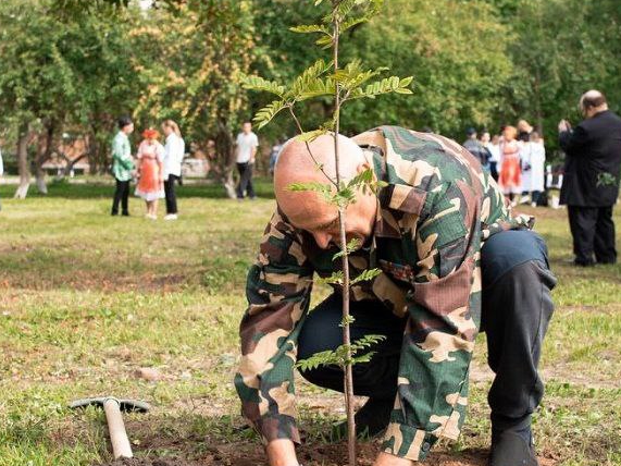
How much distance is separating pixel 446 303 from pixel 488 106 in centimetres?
2826

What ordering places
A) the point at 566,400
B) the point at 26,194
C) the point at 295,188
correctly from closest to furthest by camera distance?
the point at 295,188
the point at 566,400
the point at 26,194

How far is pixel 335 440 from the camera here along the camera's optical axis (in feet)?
16.3

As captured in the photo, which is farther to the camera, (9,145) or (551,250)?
(9,145)

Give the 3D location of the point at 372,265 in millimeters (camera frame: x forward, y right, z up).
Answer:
(3995, 205, -106)

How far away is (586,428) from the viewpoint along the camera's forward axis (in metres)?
5.21

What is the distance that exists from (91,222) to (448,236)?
53.5 ft

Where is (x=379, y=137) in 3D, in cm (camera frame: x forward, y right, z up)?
(373, 21, 29)

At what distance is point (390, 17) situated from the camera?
28734 millimetres

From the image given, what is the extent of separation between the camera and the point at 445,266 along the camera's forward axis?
3.58 m

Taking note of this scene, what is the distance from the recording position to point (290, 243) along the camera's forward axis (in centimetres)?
386

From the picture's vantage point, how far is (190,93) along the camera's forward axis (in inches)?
1118

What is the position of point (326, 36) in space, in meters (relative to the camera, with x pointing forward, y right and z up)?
(3.77, 0.05, 0.61)

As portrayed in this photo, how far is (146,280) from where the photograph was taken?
11117mm

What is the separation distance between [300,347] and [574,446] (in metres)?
1.38

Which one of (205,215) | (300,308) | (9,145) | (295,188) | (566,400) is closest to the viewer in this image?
(295,188)

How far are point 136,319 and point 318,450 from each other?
13.2 feet

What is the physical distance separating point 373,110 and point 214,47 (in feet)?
12.9

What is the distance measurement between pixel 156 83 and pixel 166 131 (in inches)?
335

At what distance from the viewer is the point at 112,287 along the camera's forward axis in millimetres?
10478

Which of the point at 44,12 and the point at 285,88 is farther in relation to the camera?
the point at 44,12

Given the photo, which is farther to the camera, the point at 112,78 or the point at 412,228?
the point at 112,78

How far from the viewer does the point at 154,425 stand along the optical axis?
207 inches
